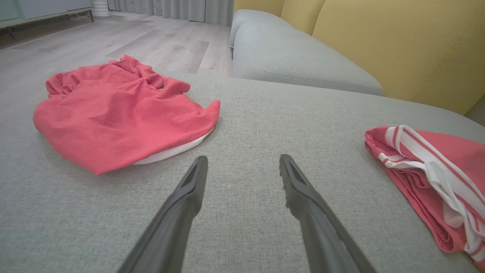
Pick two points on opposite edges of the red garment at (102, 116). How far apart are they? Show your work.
Actual span ≈ 18.5 cm
Opposite edges: (44, 134), (188, 90)
Apparent span = √((188 − 44)² + (134 − 90)²) = 151 px
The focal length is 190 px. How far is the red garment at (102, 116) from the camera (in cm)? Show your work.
Depth = focal length × actual span ÷ apparent span = 190 × 18.5 ÷ 151 = 23.3 cm
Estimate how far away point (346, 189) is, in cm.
21.0
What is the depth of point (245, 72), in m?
0.692
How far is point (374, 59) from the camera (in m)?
0.823
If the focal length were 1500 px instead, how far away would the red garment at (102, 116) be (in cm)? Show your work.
Depth = focal length × actual span ÷ apparent span = 1500 × 18.5 ÷ 151 = 183.8 cm
